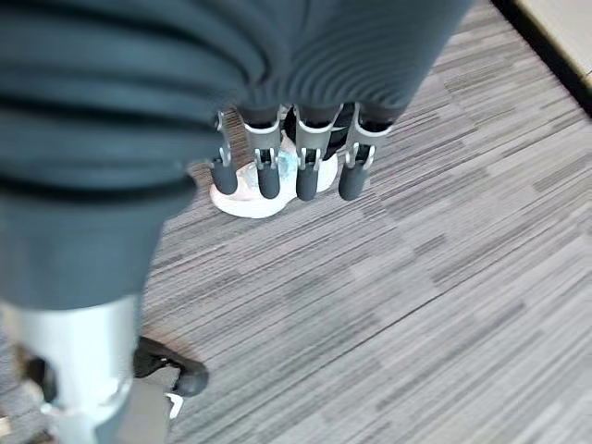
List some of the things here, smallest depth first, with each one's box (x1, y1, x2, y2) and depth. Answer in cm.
- black plastic part: [298, 105, 339, 128], 13.1 cm
- black plastic part: [211, 161, 238, 195], 15.3 cm
- black plastic part: [339, 163, 368, 201], 15.5 cm
- black plastic part: [296, 164, 318, 202], 17.3 cm
- black plastic part: [257, 163, 280, 199], 17.9 cm
- black plastic part: [134, 337, 209, 398], 47.2 cm
- white shoe: [210, 133, 338, 218], 57.2 cm

